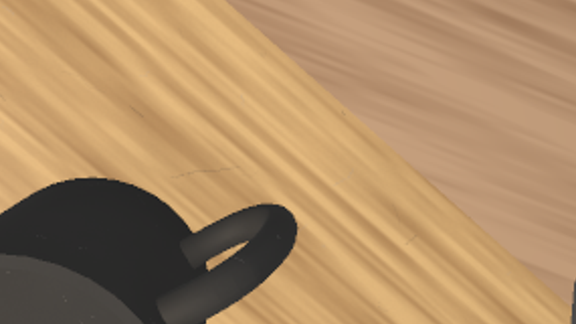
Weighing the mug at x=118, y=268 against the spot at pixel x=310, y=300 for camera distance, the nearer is the mug at x=118, y=268.
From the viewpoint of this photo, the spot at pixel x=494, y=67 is 10 inches away.
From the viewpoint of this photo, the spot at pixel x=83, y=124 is 10 inches away.
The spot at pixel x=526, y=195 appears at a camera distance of 10 inches.
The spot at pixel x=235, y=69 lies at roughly 10 inches from the camera.
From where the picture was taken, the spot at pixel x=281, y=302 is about 10 inches away.
